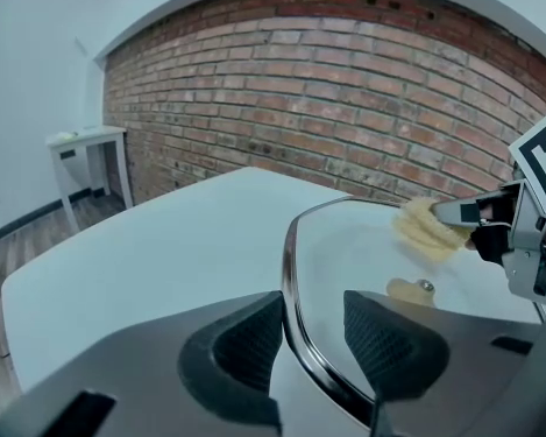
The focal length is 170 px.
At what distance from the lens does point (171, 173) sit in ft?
3.173

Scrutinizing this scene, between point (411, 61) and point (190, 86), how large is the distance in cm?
88.7

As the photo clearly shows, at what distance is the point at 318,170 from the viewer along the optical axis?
0.570m

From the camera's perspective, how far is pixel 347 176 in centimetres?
53.0

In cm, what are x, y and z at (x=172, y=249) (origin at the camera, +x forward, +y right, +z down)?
(21.2, -12.5, 3.9)

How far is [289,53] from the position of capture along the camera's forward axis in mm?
449

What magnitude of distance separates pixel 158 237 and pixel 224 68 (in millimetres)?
711

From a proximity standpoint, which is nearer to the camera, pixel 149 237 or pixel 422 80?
pixel 149 237

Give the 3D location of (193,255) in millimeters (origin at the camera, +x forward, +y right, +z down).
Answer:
(210, -96, 45)

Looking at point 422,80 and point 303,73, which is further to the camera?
point 303,73

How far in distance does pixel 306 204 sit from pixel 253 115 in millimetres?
450

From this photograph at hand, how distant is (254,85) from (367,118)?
418 mm

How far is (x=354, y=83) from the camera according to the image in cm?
40.2

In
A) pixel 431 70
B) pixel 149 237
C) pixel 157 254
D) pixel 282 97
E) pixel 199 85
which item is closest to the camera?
pixel 157 254

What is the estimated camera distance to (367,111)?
419 millimetres

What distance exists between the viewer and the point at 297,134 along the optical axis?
1.818ft

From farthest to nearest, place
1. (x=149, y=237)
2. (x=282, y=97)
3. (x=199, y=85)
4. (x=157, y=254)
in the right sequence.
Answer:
(x=199, y=85) > (x=282, y=97) > (x=149, y=237) > (x=157, y=254)

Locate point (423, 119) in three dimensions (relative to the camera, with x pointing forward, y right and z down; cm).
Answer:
(34.6, 42.3, -29.1)

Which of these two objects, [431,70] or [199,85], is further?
[199,85]

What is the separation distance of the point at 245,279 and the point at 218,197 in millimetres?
200

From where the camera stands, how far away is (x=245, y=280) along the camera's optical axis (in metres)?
0.188

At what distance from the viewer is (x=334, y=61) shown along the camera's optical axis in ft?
1.310

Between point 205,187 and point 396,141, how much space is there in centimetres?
53.5
